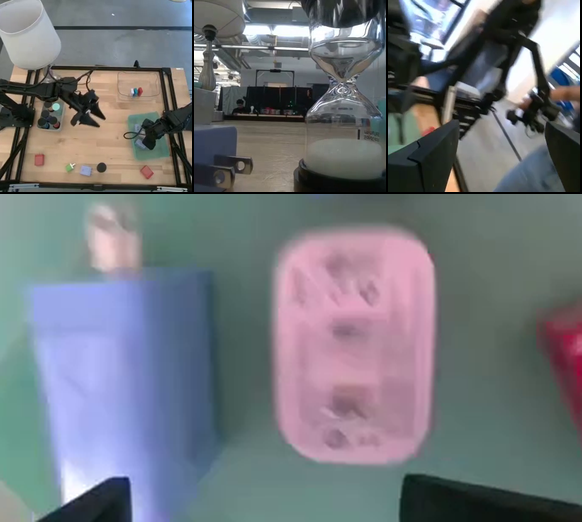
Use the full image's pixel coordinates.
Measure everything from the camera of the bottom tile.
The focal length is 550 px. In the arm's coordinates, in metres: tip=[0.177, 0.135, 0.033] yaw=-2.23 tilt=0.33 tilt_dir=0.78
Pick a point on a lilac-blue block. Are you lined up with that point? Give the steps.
Lilac-blue block: at (126, 402)
Spot straight below the gripper: (317, 423)
Offset right in the picture ~ -0.033 m
Offset up in the picture ~ 0.017 m
Picture right, in the arm's axes = (cos(yaw), sin(yaw)) = (cos(-2.23), sin(-2.23)) = (-0.612, -0.790)
Picture up, in the arm's axes = (-sin(yaw), cos(yaw)) = (0.790, -0.612)
Move = offset right * picture right + offset up * picture up = -0.033 * (-0.612, -0.790) + 0.017 * (0.790, -0.612) = (0.034, 0.016) m
New position = tip + move = (0.177, 0.135) + (0.034, 0.016) = (0.211, 0.151) m
Length of the move = sqrt(0.034**2 + 0.016**2) = 0.038 m
Lined up (within 0.02 m)? 0.038 >= 0.02, so no
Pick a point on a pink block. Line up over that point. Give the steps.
Pink block: at (353, 368)
Spot straight below the gripper: (317, 423)
Offset right in the picture ~ 0.013 m
Offset up in the picture ~ 0.028 m
Picture right, in the arm's axes = (cos(yaw), sin(yaw)) = (cos(-2.23), sin(-2.23)) = (-0.612, -0.790)
Picture up, in the arm's axes = (-sin(yaw), cos(yaw)) = (0.790, -0.612)
Move = offset right * picture right + offset up * picture up = 0.013 * (-0.612, -0.790) + 0.028 * (0.790, -0.612) = (0.014, -0.027) m
New position = tip + move = (0.177, 0.135) + (0.014, -0.027) = (0.191, 0.108) m
Length of the move = sqrt(0.014**2 + (-0.027)**2) = 0.030 m
Lined up to begin with (within 0.02 m)? 0.030 >= 0.02, so no
